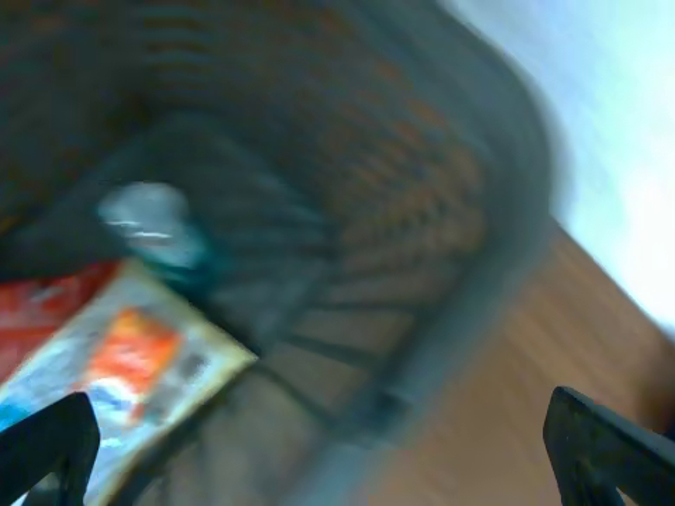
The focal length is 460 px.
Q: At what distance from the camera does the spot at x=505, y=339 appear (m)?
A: 0.509 metres.
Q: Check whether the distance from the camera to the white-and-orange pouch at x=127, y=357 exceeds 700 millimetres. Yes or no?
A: No.
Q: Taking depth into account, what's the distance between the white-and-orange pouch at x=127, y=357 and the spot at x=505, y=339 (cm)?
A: 38.5 centimetres.
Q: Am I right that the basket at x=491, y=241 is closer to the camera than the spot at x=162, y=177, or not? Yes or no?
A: Yes.
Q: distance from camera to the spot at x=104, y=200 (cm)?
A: 40.0 centimetres.
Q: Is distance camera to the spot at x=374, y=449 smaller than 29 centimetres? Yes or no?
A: Yes.
